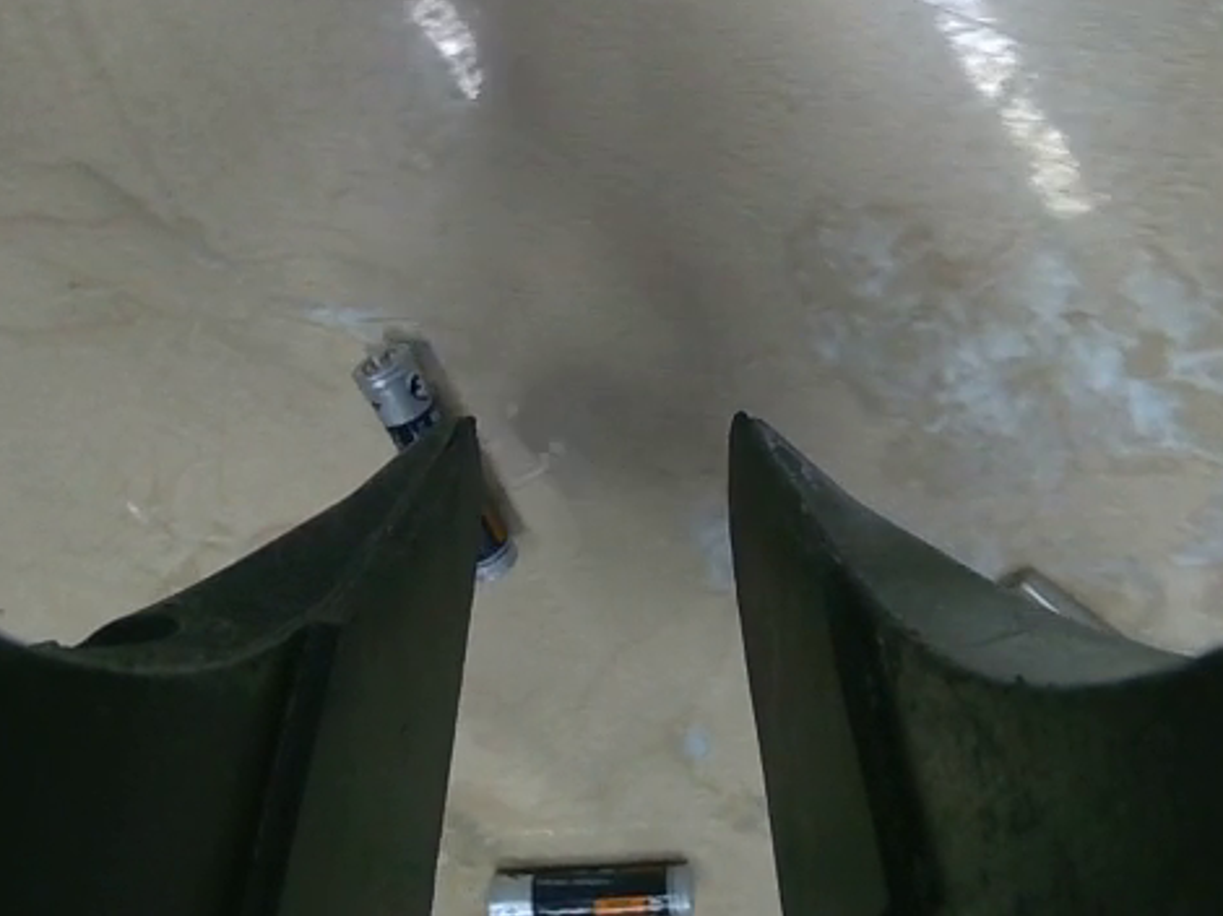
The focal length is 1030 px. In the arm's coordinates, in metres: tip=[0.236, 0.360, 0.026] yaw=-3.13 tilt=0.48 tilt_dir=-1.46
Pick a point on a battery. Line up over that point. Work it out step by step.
Battery: pixel (552, 883)
Spot straight below the gripper: (607, 388)
Gap right in the picture ~ -0.011 m
Gap up in the picture ~ -0.118 m
Picture right, in the arm's axes = (cos(yaw), sin(yaw)) = (cos(-3.13), sin(-3.13)) = (-1.000, -0.012)
Picture up, in the arm's axes = (-sin(yaw), cos(yaw)) = (0.012, -1.000)
Move = gap right * picture right + gap up * picture up = -0.011 * (-1.000, -0.012) + (-0.118) * (0.012, -1.000) = (0.010, 0.118) m
Goal = tip + move = (0.236, 0.360) + (0.010, 0.118) = (0.246, 0.478) m
Length of the move = sqrt(0.010**2 + 0.118**2) = 0.118 m
Lined up before the move (within 0.02 m)? 0.118 >= 0.02, so no
